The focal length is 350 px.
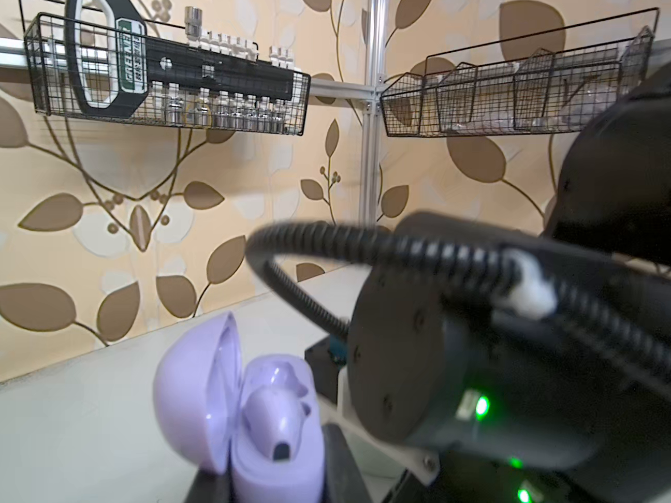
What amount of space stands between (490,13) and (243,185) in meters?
0.573

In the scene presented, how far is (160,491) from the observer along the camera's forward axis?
31.0 centimetres

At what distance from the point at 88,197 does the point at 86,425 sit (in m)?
0.312

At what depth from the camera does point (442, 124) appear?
767 millimetres

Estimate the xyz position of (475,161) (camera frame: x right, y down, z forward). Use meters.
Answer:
(0.289, -0.180, 0.798)

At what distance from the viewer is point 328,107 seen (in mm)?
826

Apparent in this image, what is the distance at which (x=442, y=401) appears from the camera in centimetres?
9.0

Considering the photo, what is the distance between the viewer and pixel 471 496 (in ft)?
0.528

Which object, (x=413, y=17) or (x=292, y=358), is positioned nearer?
(x=292, y=358)

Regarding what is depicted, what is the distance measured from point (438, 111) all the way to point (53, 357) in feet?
2.738

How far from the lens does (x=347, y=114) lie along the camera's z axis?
0.878 meters

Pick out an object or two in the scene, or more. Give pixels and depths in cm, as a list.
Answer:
- lavender charging case (276, 491): 6.6 cm

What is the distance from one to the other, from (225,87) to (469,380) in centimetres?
47.6

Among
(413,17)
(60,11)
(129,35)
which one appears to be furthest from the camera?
(413,17)

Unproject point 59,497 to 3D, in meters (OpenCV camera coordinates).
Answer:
(-0.260, 0.218, 0.291)

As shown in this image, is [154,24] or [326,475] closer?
[326,475]

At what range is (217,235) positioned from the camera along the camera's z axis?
671 millimetres

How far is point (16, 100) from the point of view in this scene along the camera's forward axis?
40.2cm
